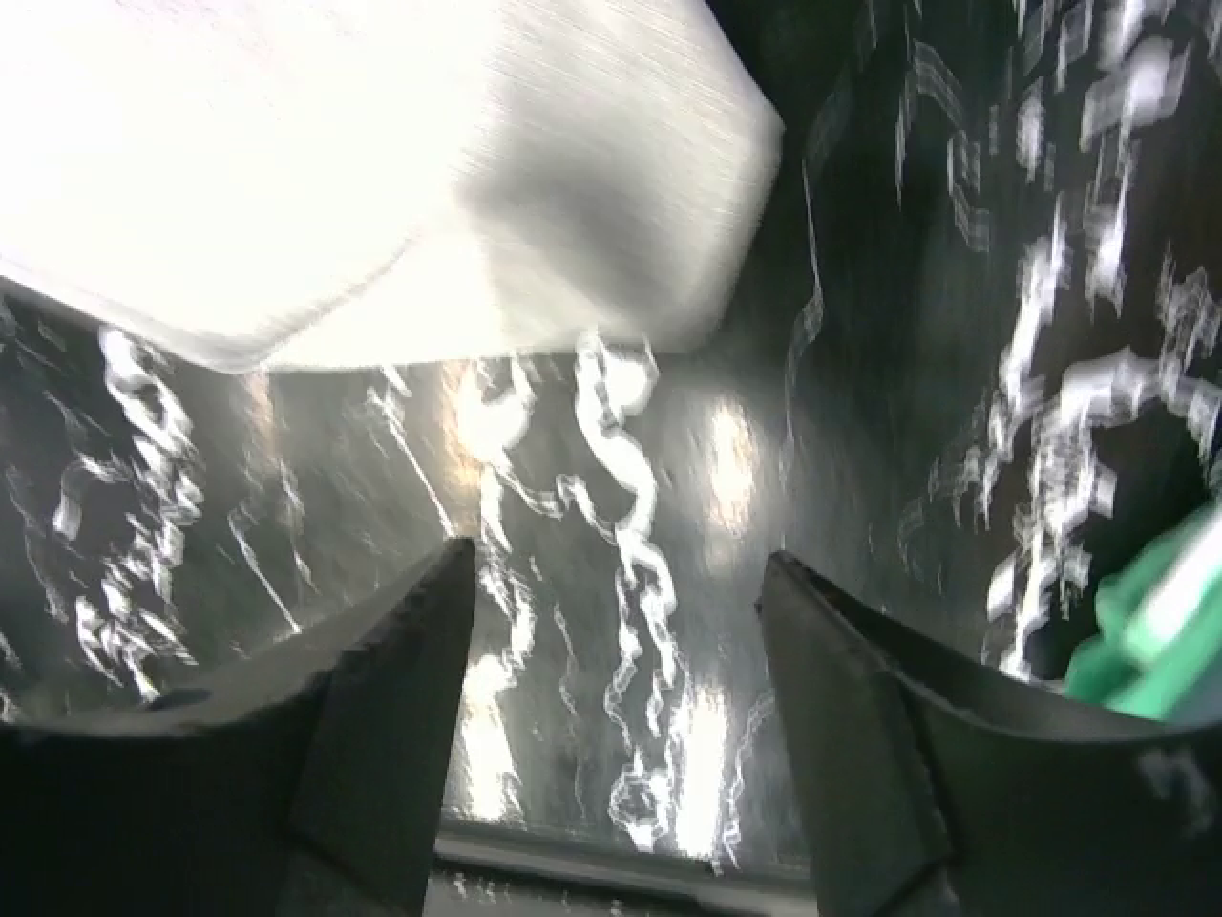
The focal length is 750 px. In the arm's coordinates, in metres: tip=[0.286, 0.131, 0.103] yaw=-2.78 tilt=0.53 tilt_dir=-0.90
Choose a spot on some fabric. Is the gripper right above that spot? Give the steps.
Fabric: at (252, 182)
Where the gripper would land: (666, 422)
Error right in the picture ≈ -0.127 m
Error up in the picture ≈ 0.072 m
Picture right, in the arm's axes = (cos(yaw), sin(yaw)) = (cos(-2.78), sin(-2.78)) = (-0.935, -0.354)
Picture up, in the arm's axes = (-sin(yaw), cos(yaw)) = (0.354, -0.935)
Move = error right * picture right + error up * picture up = -0.127 * (-0.935, -0.354) + 0.072 * (0.354, -0.935) = (0.144, -0.022) m
New position = tip + move = (0.286, 0.131) + (0.144, -0.022) = (0.430, 0.109) m
Distance to move = sqrt(0.144^2 + (-0.022)^2) = 0.146 m
Lined up (within 0.02 m)? 0.146 >= 0.02, so no
